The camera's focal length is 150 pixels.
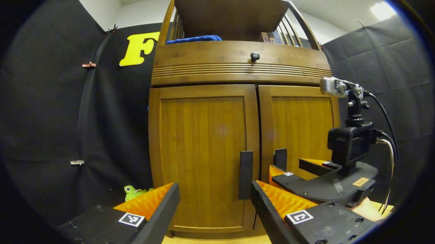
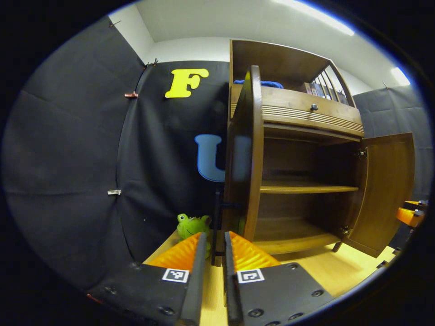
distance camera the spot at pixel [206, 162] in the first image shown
36.3cm.

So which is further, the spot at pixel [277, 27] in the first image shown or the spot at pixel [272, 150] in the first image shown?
The spot at pixel [277, 27] in the first image shown.

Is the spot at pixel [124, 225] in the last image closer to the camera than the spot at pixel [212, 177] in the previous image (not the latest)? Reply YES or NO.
NO.

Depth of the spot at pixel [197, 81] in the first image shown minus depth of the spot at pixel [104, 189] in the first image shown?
-30.5cm.

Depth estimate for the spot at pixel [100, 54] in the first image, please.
71.2cm.

